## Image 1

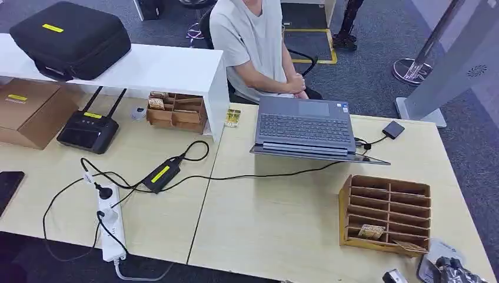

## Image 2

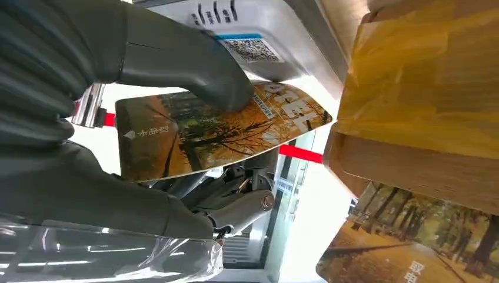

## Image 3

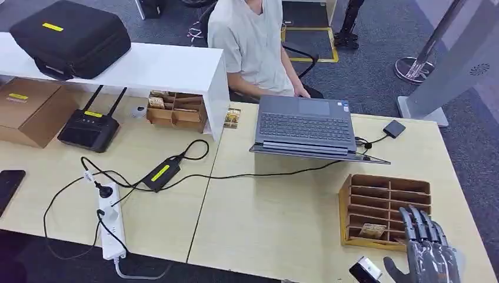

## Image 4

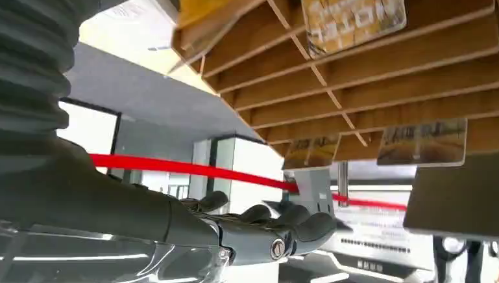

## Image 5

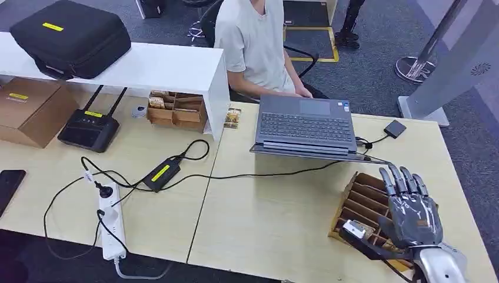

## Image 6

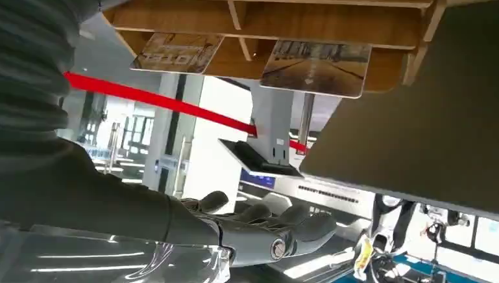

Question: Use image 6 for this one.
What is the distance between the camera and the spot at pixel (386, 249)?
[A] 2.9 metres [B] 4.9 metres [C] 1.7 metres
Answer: C

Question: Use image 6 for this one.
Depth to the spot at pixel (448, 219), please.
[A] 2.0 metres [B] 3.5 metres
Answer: B

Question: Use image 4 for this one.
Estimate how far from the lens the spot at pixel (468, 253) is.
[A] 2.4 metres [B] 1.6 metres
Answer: B

